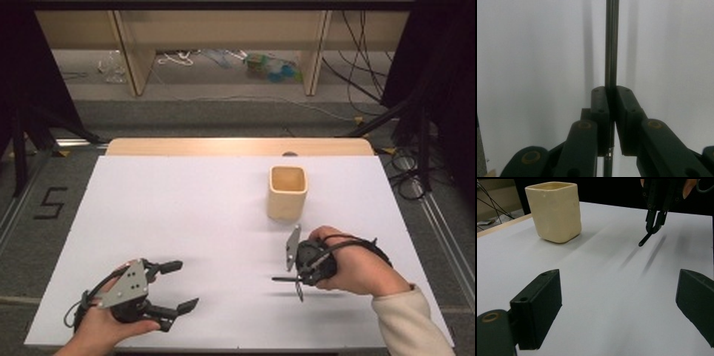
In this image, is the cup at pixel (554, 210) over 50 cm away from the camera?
No.
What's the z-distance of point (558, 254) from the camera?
Roughly 32.6 cm.
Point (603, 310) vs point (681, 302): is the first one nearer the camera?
No.
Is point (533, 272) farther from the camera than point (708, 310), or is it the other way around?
Point (533, 272).
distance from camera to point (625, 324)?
Roughly 19.0 cm.
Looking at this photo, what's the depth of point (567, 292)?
Roughly 23.9 cm.
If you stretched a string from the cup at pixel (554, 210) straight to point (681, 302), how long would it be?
Roughly 28.5 cm.
